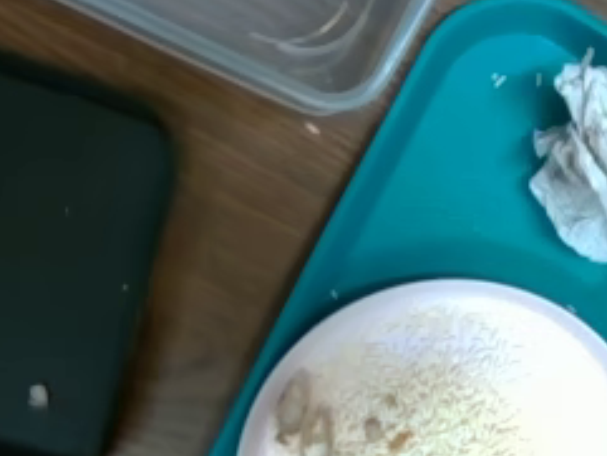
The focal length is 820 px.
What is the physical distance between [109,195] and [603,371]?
22.3cm

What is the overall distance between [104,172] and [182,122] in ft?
0.125

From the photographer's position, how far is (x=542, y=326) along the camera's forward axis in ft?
1.126

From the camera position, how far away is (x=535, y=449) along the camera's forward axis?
35.2 centimetres

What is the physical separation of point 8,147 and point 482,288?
20.1 centimetres

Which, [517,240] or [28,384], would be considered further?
[28,384]

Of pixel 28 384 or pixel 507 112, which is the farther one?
pixel 28 384

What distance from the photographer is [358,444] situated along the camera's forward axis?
0.358 meters

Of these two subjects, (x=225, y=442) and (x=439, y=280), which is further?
(x=225, y=442)

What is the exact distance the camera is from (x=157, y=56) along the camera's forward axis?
1.192ft

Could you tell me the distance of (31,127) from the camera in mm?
367

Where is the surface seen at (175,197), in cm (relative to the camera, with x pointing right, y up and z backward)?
(-5.2, 1.2, -36.7)

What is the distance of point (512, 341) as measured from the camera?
0.349 meters

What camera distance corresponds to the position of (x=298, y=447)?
362mm

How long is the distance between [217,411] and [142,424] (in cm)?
3.3

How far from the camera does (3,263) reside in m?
0.373

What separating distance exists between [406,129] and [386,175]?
2.1cm

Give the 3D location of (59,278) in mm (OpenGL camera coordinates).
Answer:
(-99, -22, -372)

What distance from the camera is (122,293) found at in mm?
370

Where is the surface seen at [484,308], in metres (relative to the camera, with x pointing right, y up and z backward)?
(0.078, -0.035, -0.347)

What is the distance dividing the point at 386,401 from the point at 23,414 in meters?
0.155
